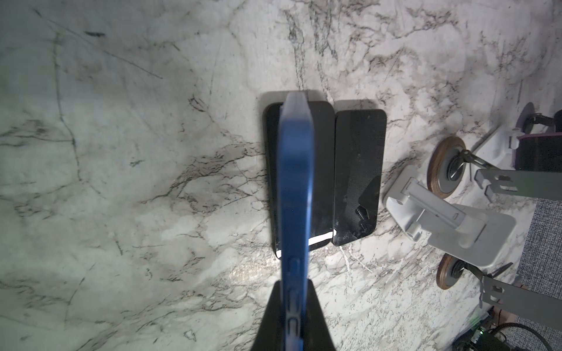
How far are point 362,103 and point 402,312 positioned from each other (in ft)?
1.17

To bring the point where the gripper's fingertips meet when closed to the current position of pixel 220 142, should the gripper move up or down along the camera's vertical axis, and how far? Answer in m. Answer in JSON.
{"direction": "up", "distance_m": 0.079}

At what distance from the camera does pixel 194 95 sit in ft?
0.48

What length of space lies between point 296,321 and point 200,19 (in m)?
0.18

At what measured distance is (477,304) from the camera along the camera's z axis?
0.53m

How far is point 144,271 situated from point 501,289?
0.52m

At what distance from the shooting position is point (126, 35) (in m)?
0.12

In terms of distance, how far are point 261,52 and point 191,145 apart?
90 mm

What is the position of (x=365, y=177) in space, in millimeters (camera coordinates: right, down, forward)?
(88, -2, 229)

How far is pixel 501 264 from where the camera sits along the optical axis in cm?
54.9

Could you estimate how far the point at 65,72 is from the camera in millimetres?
116

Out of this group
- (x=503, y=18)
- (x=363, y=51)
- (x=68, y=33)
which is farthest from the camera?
(x=503, y=18)

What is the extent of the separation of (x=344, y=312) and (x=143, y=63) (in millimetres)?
340

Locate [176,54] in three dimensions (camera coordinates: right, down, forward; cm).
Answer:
(-7.8, -8.2, 13.6)

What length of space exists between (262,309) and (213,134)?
0.18m

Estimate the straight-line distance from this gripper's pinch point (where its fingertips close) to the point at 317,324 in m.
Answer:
0.03

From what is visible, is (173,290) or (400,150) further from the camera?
(400,150)

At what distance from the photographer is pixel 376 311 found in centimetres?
31.8

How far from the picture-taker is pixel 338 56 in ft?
0.63

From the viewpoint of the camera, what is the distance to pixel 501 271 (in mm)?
548

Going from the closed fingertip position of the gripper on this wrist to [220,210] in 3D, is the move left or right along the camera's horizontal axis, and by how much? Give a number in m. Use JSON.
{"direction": "left", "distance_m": 0.060}

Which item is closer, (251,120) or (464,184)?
(251,120)

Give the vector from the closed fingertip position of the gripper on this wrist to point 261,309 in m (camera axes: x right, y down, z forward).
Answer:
(-0.030, 0.083, 0.122)

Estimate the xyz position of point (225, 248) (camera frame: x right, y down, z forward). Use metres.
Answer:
(-0.059, 0.060, 0.182)

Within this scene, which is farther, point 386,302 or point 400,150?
point 386,302

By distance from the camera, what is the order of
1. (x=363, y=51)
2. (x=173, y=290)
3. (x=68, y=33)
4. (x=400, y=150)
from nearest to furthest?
(x=68, y=33) < (x=173, y=290) < (x=363, y=51) < (x=400, y=150)

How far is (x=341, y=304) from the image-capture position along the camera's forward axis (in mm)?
274
